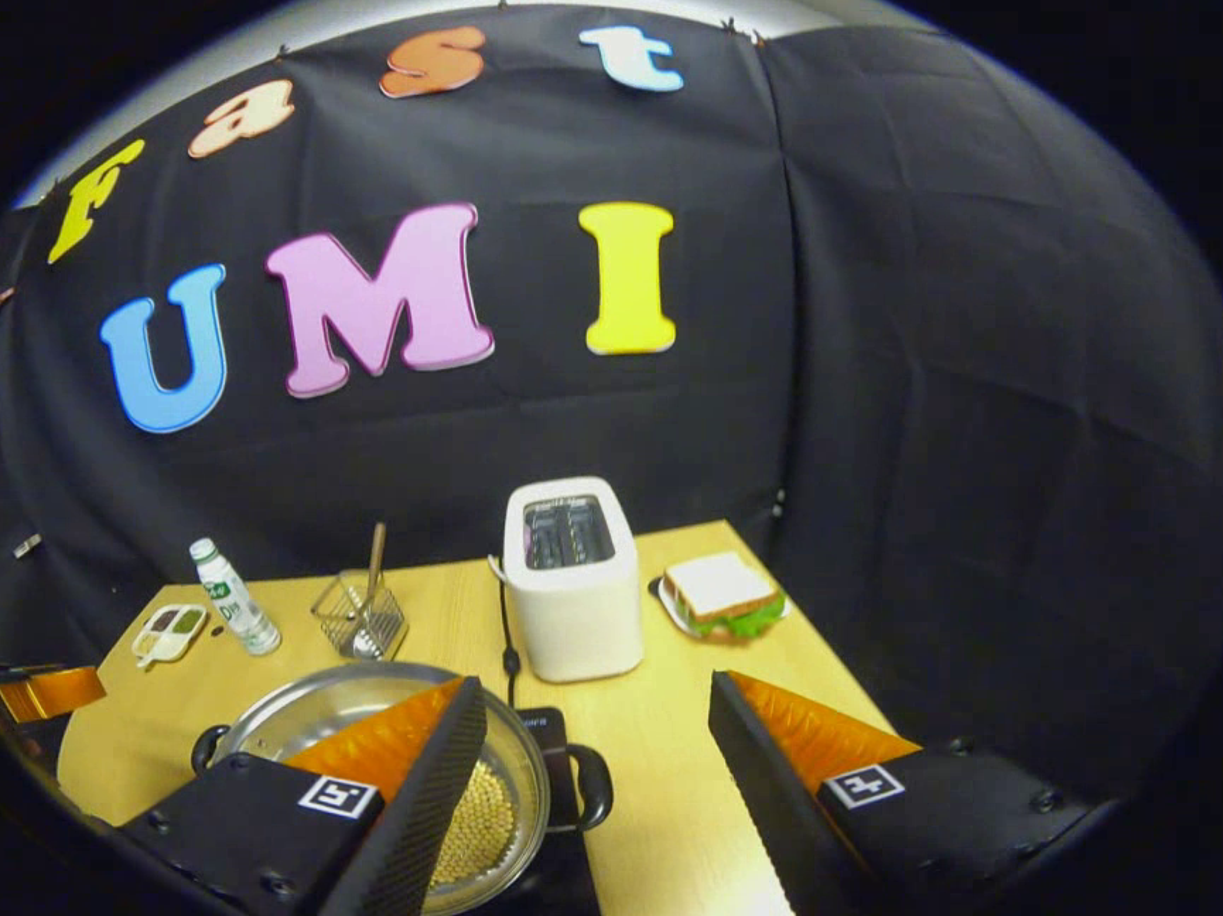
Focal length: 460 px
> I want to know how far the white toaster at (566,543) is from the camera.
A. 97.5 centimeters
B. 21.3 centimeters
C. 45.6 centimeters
C. 45.6 centimeters
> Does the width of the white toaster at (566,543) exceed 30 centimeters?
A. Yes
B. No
B. No
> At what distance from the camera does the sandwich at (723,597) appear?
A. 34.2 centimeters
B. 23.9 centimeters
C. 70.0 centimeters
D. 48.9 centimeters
D. 48.9 centimeters
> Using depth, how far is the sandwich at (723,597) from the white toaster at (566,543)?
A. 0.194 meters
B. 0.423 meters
A. 0.194 meters
